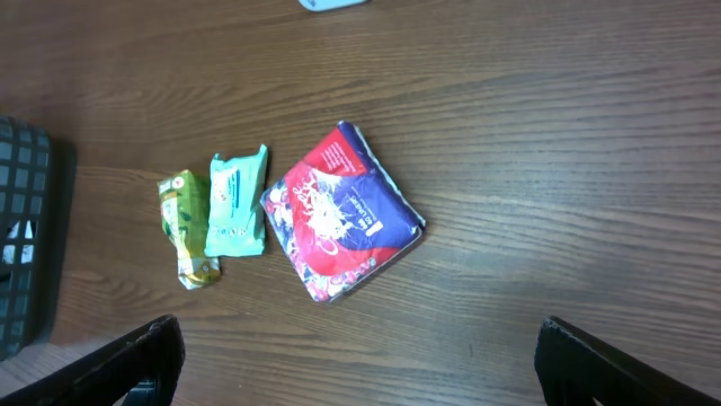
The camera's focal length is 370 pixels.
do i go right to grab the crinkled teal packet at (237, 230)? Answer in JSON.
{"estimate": false}
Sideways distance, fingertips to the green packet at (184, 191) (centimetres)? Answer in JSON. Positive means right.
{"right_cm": -21.4}
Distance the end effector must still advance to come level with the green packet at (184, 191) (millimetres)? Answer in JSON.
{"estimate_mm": 337}
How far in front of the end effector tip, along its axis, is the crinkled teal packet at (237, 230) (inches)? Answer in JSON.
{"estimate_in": 11.8}
